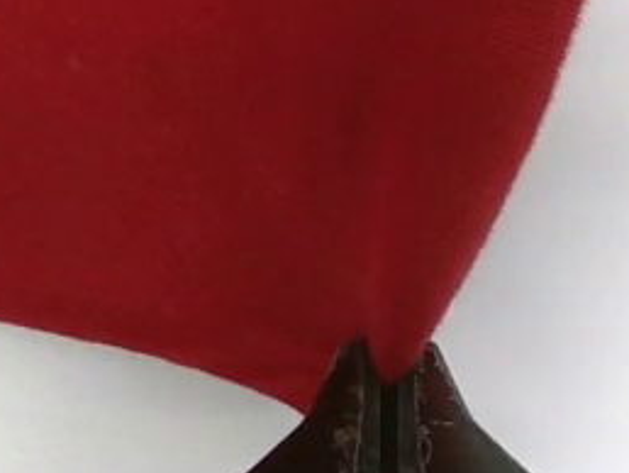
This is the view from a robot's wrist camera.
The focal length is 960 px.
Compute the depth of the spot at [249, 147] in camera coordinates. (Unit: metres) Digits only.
0.162
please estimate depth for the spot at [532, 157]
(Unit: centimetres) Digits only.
16.5
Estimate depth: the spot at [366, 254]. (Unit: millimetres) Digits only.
163
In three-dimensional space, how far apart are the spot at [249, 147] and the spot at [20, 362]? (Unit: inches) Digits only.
3.1
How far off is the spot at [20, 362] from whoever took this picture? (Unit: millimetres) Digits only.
206
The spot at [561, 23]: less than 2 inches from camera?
no
